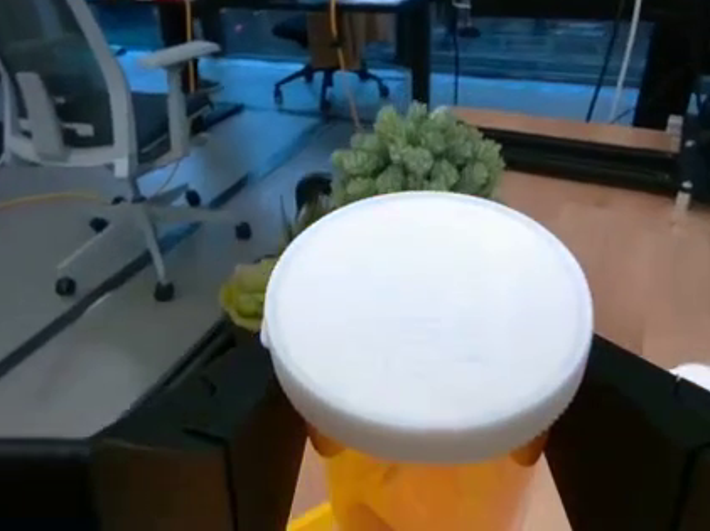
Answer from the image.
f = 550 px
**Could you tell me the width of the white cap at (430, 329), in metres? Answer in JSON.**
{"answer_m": 0.041}

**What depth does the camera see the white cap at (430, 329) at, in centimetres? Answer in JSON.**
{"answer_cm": 6.8}

